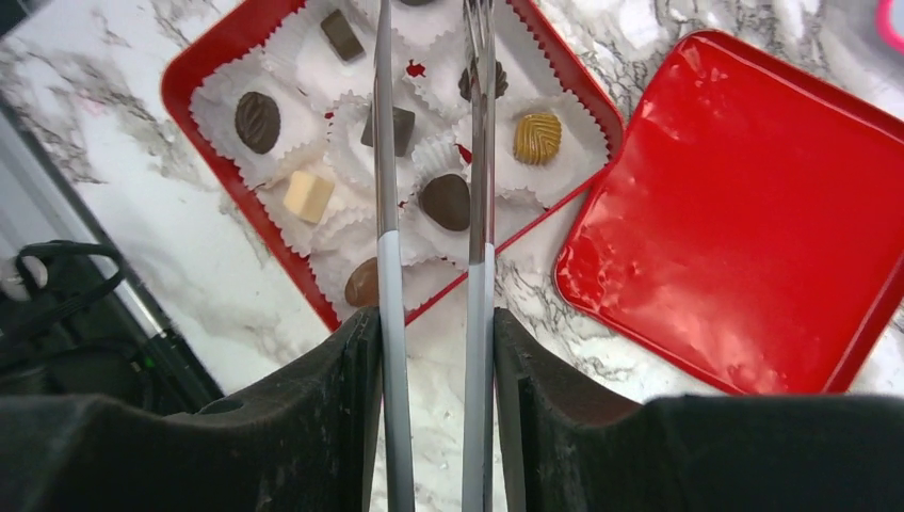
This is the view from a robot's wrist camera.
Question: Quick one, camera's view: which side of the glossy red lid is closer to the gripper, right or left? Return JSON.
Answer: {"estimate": "left"}

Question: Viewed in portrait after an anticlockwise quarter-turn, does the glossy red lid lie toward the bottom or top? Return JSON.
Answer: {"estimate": "top"}

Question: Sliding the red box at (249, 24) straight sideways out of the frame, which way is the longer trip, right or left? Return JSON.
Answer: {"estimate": "right"}

